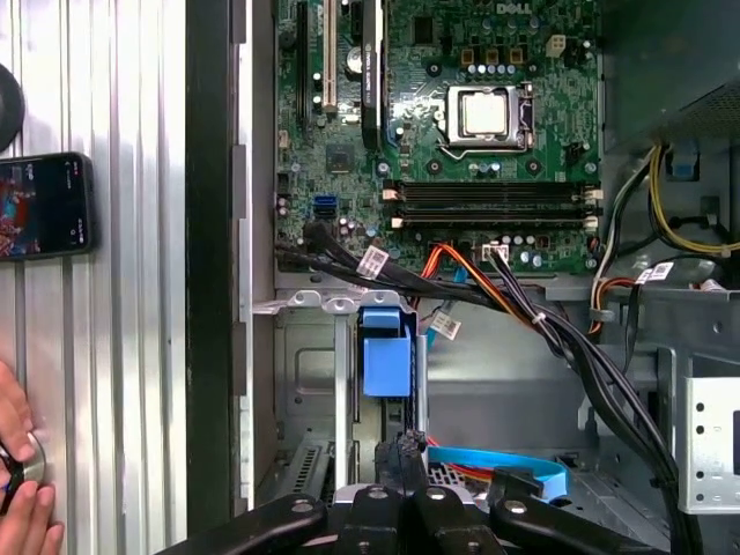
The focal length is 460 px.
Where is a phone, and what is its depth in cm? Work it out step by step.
Position in the image: (44, 190)
Opposite edges: (44, 156), (47, 257)
Size in pixels = √((47 - 44)² + (257 - 156)²) = 101 px
True size ≈ 7.9 cm
Distance from the camera = focal length × true size / size in pixels = 460 × 7.9 / 101 = 36.0 cm
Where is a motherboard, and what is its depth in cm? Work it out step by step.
Position in the image: (437, 120)
Opposite edges: (276, 137), (598, 137)
Size in pixels = 598 - 276 = 322 px
True size ≈ 24.3 cm
Distance from the camera = focal length × true size / size in pixels = 460 × 24.3 / 322 = 34.7 cm
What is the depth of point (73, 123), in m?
0.364
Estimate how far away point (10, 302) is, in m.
0.365
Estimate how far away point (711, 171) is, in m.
0.351
